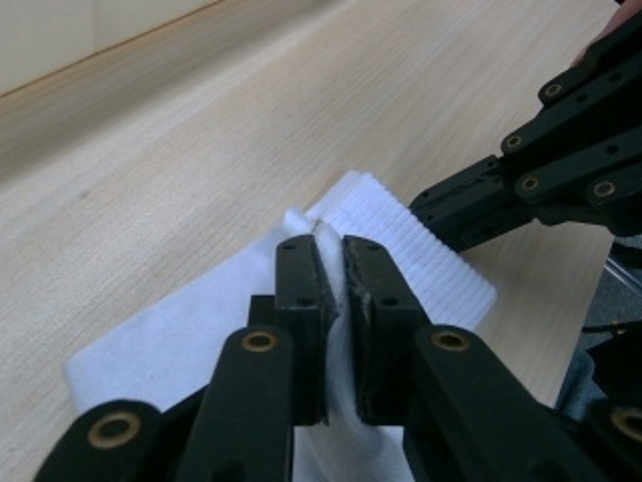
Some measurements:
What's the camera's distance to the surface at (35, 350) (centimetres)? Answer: The scene depth at the surface at (35, 350) is 12 centimetres.
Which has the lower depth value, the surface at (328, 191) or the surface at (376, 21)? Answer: Of the surface at (328, 191) and the surface at (376, 21), the shallower in depth is the surface at (328, 191).
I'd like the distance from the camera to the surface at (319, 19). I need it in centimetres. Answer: The surface at (319, 19) sits 23 centimetres from the camera.
